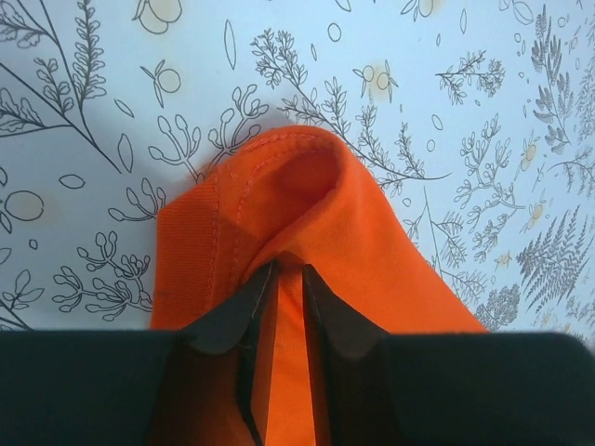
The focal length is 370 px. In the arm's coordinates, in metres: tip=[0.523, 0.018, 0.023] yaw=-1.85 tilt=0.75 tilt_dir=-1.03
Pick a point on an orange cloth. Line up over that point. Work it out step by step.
Orange cloth: at (294, 199)
Where the gripper would land: (286, 270)
Gap right in the image: about 0.002 m
Gap up in the image: about 0.031 m
Image right, in the arm's axes = (cos(yaw), sin(yaw)) = (cos(-1.85), sin(-1.85)) = (-0.276, -0.961)
Image up, in the arm's axes = (-sin(yaw), cos(yaw)) = (0.961, -0.276)
Move = gap right * image right + gap up * image up = 0.002 * (-0.276, -0.961) + 0.031 * (0.961, -0.276) = (0.029, -0.010) m
New position = tip + move = (0.523, 0.018) + (0.029, -0.010) = (0.552, 0.008) m
Length of the move = sqrt(0.029^2 + (-0.010)^2) = 0.031 m
Lined up to begin with (within 0.02 m)? 0.031 >= 0.02, so no
